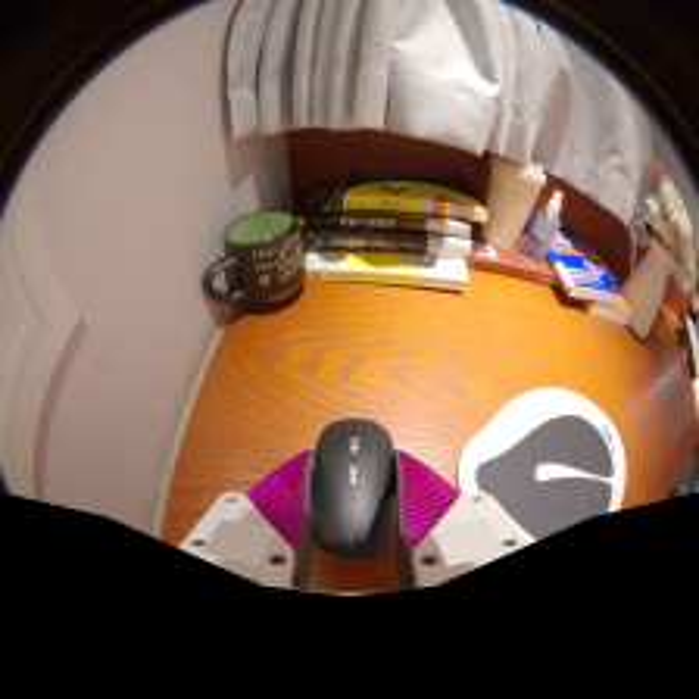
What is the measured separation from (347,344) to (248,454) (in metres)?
0.15

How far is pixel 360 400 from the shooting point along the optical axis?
0.25 m

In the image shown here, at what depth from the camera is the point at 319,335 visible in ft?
0.98

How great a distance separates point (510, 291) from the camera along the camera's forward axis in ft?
1.15

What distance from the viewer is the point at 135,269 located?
152 millimetres

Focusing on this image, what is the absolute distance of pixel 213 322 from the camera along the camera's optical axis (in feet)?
0.94

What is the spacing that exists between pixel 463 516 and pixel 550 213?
1.412ft

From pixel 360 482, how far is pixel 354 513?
0.054ft

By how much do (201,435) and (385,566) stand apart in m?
0.20

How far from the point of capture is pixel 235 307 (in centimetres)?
32.8

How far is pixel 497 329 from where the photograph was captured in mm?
306

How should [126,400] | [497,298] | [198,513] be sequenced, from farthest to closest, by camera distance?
[497,298]
[198,513]
[126,400]

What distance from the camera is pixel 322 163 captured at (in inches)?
16.23

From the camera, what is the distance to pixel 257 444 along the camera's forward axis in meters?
0.23

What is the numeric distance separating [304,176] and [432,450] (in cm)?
49.4

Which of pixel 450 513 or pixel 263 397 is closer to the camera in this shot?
pixel 450 513

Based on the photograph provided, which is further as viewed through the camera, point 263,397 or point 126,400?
point 263,397

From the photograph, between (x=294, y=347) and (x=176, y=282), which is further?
(x=294, y=347)

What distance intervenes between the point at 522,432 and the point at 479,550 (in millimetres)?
212

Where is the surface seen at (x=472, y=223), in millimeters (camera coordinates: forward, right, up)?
(416, 219, 225)

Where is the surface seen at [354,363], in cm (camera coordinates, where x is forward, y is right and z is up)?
(27.8, 0.4, -1.5)

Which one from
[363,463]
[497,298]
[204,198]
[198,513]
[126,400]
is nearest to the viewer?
[363,463]

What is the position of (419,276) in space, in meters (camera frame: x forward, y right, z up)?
(0.328, 0.088, 0.091)
